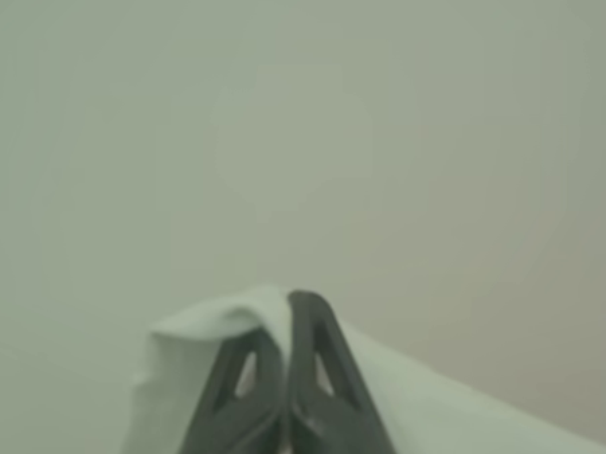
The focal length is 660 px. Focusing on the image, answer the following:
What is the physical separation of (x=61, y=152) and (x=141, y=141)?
1.10 inches

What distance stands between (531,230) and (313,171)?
0.344 feet

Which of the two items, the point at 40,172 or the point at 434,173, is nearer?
the point at 40,172

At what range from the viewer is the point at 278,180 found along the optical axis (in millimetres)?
249

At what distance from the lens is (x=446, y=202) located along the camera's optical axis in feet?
0.91

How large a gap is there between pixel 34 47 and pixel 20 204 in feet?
0.18

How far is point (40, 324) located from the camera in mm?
216

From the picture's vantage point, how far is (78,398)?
220 mm

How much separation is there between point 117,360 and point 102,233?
46 mm

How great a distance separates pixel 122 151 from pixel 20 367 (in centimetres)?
8.3

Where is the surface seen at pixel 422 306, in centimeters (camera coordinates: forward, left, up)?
(26.8, -4.9, -3.3)

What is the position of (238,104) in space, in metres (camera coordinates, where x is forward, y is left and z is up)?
(0.248, 0.024, 0.046)

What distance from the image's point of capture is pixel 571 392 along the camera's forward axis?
0.30 metres

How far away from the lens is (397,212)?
10.52 inches

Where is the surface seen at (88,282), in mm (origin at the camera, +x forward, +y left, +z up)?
(221, 74, -19)

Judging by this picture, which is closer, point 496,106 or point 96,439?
point 96,439

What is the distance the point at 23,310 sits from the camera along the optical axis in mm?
214

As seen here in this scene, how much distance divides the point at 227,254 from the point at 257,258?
11 millimetres

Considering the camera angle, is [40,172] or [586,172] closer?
[40,172]

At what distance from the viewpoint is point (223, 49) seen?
24.9cm

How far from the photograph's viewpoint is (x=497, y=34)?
0.30 meters
